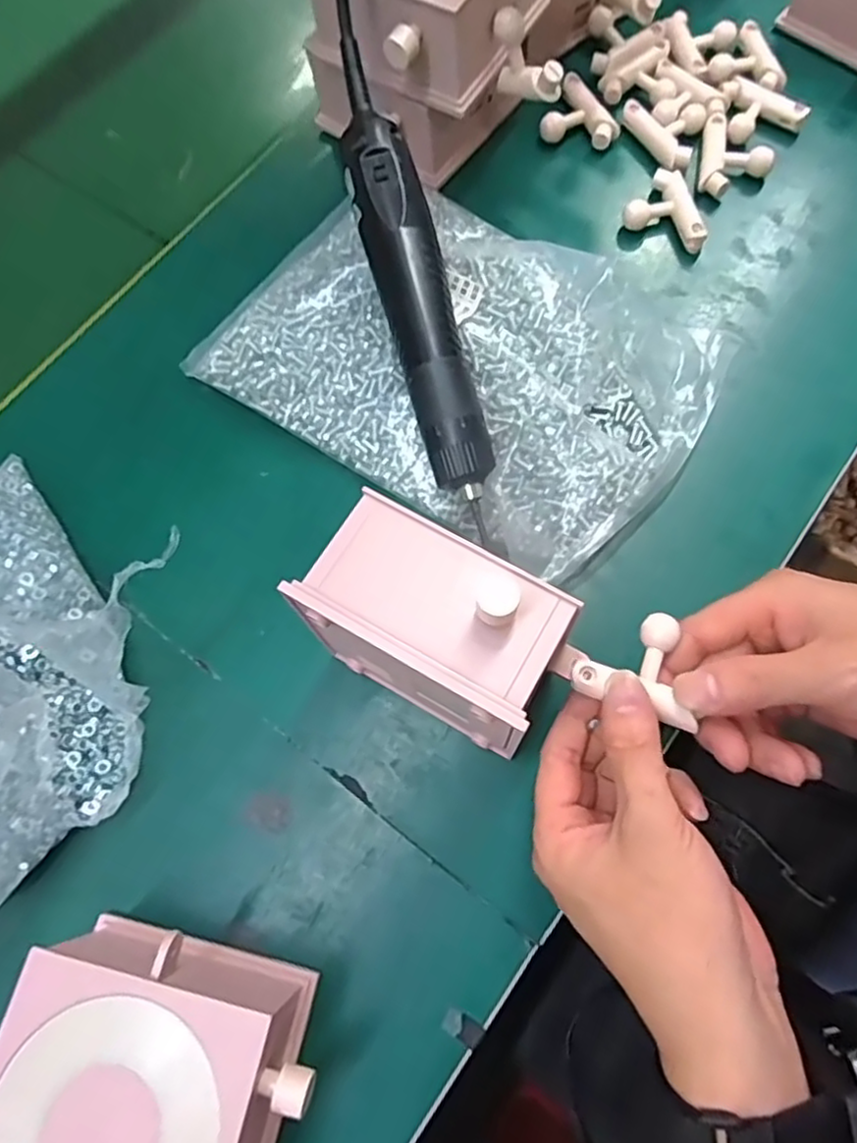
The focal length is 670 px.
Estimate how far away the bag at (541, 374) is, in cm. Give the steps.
Edges: (290, 253), (673, 483)
Real size ≈ 26.0 cm
Size in the image = √((673 − 290)² + (483 − 253)²) = 447 px
Depth = focal length × real size / size in the image = 670 × 26.0 / 447 = 39.0 cm
